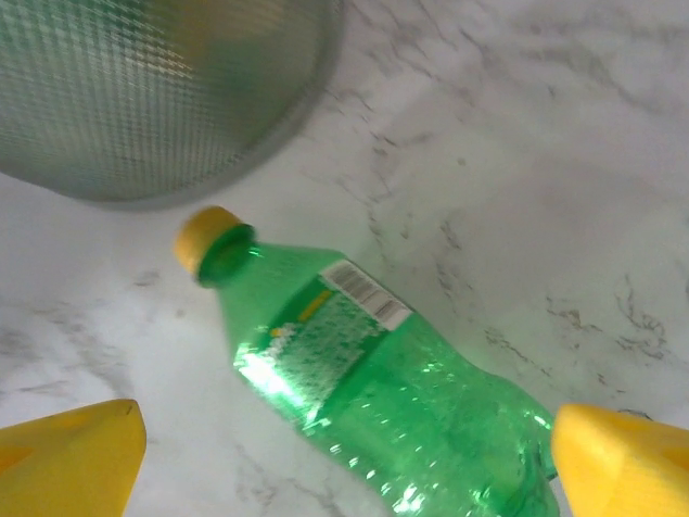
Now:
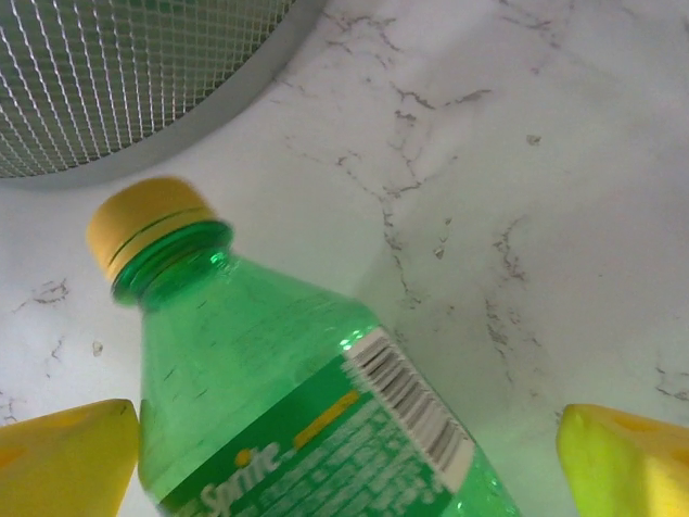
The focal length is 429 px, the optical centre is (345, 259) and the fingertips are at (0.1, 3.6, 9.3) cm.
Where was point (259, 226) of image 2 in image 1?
[288, 224]
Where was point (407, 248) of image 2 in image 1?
[384, 233]
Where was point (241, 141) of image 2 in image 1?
[274, 173]
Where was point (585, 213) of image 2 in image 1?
[495, 204]
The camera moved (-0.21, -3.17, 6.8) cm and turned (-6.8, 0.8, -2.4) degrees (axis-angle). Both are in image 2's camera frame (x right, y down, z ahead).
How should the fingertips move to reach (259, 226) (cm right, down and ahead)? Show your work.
Same point in image 1: (288, 224)
Lens distortion: small
Without the rotation = (288, 224) rotated by (6.8, -0.8, 2.4) degrees = (283, 169)
Parallax in y = 169 - 226 = -57 px
Pixels from centre = 169 - 259 = -90 px
Depth = (focal length * move down - pixels from centre * move ahead) / parallax = (429 * (-3.17) - (-90) * 6.8) / (-57) = (-1359.93 - (-612)) / (-57) = -747.93 / (-57) = 13.1 cm
Right of the camera = (x - centre x) * depth / focal length = (259 - 345) * 13.1 / 429 = -2.6 cm
Down from the camera = (y - centre y) * depth / focal length = (226 - 259) * 13.1 / 429 = -1.0 cm
Offset = (right, down, depth) - fingertips = (-2.6, -1.0, 13.1) - (0.1, 3.6, 9.3) = (-2.7, -4.6, 3.8) cm
Between the fingers? no
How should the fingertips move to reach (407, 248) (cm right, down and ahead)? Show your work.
Same point in image 1: (384, 233)
Lens distortion: small
Without the rotation = (384, 233) rotated by (6.8, -0.8, 2.4) degrees = (381, 183)
Parallax in y = 183 - 248 = -65 px
Pixels from centre = 183 - 259 = -76 px
Depth = (focal length * move down - pixels from centre * move ahead) / parallax = (429 * (-3.17) - (-76) * 6.8) / (-65) = (-1359.93 - (-516.8)) / (-65) = -843.13 / (-65) = 13.0 cm
Right of the camera = (x - centre x) * depth / focal length = (407 - 345) * 13.0 / 429 = 1.9 cm
Down from the camera = (y - centre y) * depth / focal length = (248 - 259) * 13.0 / 429 = -0.3 cm
Offset = (right, down, depth) - fingertips = (1.9, -0.3, 13.0) - (0.1, 3.6, 9.3) = (1.8, -3.9, 3.7) cm
Between the fingers? no
